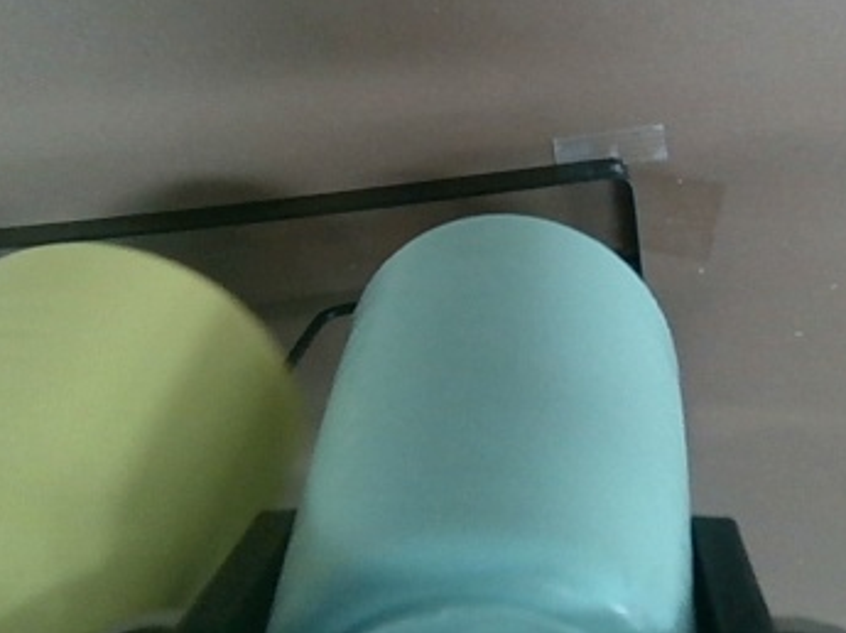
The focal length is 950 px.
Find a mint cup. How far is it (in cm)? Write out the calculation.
Position in the image: (486, 455)
Edge pixels: (300, 507), (690, 507)
Size in pixels = 690 - 300 = 390 px
Actual size: about 5.9 cm
Depth = focal length * actual size / size in pixels = 950 * 5.9 / 390 = 14.4 cm
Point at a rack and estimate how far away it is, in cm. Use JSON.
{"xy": [266, 222], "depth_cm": 26.2}
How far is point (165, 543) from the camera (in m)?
0.15
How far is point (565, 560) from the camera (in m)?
0.12
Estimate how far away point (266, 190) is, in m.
0.26
